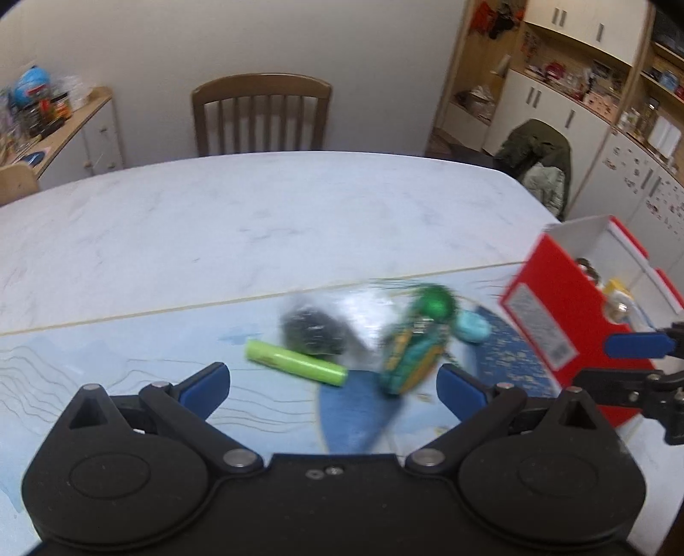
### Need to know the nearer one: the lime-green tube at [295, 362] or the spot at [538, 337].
The lime-green tube at [295, 362].

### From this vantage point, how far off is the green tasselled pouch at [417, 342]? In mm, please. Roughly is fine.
Approx. 225 millimeters.

